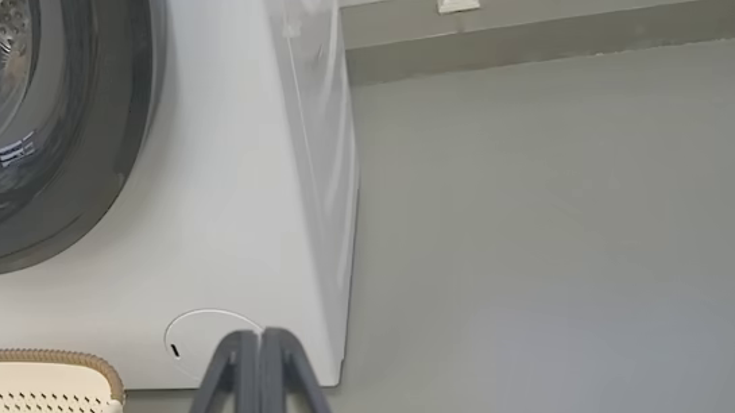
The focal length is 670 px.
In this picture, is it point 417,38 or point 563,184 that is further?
point 417,38

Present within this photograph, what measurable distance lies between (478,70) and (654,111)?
0.909ft

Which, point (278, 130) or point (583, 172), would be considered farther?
point (583, 172)

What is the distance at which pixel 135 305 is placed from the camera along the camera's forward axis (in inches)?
21.69

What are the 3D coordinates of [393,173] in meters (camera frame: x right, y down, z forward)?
(0.032, -0.045, 0.937)

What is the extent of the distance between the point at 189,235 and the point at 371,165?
48.7cm

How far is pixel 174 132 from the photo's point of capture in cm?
45.4

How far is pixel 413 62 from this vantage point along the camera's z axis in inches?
44.48

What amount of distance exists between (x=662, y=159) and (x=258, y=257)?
0.59 meters

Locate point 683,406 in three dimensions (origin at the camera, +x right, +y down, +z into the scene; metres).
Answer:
(0.252, 0.163, 0.578)

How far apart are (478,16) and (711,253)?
561 millimetres

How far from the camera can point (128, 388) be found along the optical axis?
62.3 centimetres

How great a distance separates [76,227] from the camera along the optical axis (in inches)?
17.78

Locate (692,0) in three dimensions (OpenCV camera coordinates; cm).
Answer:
(47.6, -30.5, 109.6)

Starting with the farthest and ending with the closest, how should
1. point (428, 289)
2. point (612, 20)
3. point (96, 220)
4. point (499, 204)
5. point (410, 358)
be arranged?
point (612, 20)
point (499, 204)
point (428, 289)
point (410, 358)
point (96, 220)

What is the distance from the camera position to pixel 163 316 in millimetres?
557

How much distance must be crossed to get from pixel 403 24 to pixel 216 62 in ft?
2.56

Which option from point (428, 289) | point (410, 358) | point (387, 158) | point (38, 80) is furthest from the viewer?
point (387, 158)

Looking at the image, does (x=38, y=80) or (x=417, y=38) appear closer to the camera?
(x=38, y=80)

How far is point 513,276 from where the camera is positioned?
73.7cm

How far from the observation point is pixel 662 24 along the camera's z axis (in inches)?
43.80

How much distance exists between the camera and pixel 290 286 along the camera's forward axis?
532 millimetres

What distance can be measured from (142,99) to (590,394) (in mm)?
445
